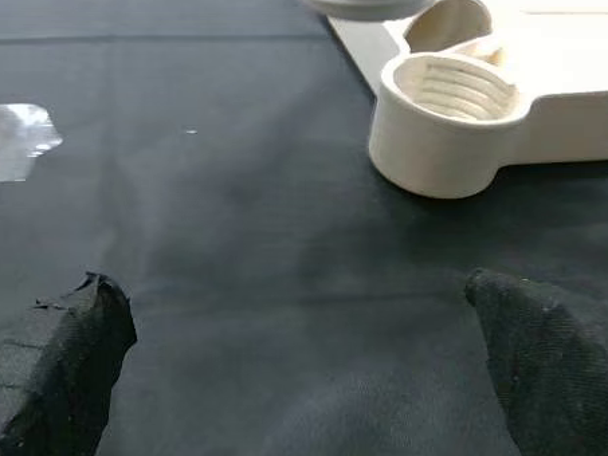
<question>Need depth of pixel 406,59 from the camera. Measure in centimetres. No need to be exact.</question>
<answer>21 centimetres</answer>
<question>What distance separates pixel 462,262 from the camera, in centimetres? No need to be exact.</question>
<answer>19 centimetres</answer>
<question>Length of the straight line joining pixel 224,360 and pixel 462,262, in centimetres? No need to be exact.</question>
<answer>9 centimetres</answer>
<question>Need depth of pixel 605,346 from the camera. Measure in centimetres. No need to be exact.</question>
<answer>7 centimetres</answer>
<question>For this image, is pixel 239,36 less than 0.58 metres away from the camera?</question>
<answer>Yes</answer>
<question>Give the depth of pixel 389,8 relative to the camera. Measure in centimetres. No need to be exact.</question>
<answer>14 centimetres</answer>
